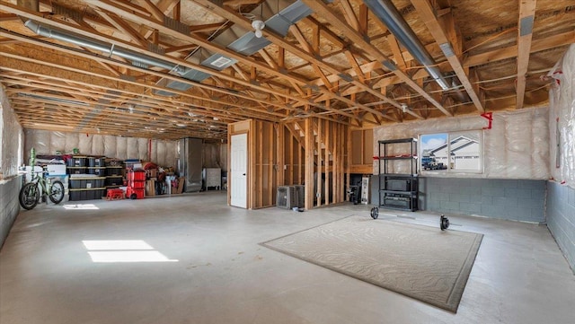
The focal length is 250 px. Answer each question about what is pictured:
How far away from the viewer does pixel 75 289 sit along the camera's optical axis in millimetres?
2482

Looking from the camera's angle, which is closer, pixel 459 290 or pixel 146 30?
pixel 459 290

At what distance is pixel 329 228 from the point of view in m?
4.94

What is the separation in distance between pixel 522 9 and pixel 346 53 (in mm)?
1889

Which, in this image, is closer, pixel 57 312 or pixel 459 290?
pixel 57 312

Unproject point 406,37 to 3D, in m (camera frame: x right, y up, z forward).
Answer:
(1.22, 1.28, 2.59)

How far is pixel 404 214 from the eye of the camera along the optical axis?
6449 millimetres

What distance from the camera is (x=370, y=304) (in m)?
2.25

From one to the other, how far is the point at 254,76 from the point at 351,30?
207cm

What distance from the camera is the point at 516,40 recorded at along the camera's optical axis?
337 centimetres

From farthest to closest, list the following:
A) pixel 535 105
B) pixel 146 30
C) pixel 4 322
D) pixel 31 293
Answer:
pixel 535 105 → pixel 146 30 → pixel 31 293 → pixel 4 322

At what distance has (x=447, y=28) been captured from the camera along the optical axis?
2.84 m

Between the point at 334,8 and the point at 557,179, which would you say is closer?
the point at 334,8

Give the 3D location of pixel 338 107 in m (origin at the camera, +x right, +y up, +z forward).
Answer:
(1.48, 1.59, 7.33)

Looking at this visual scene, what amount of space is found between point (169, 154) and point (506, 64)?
43.7ft

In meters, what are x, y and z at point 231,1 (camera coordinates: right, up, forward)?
(-0.55, 1.58, 2.47)

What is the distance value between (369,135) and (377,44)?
542cm

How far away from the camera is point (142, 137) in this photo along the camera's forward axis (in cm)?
1198

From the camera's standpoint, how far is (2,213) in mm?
3953

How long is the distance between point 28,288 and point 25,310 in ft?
1.69

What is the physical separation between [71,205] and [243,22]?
29.0ft

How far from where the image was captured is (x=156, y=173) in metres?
11.1

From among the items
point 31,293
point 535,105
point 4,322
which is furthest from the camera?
point 535,105
